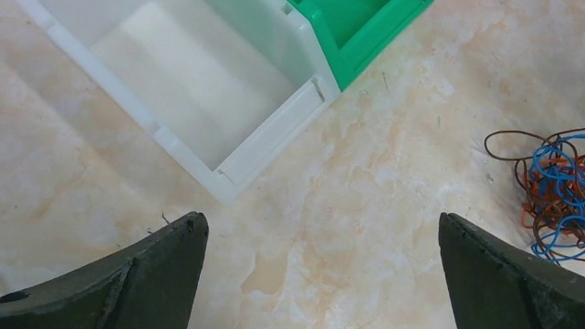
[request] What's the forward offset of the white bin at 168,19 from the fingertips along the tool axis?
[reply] Approximately 22.1 cm.
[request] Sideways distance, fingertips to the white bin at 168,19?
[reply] It's 12.4 cm left.
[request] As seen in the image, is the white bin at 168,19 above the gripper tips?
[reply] Yes.
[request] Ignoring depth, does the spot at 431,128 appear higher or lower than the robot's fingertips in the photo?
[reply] In the photo, the spot at 431,128 appears higher than the robot's fingertips.
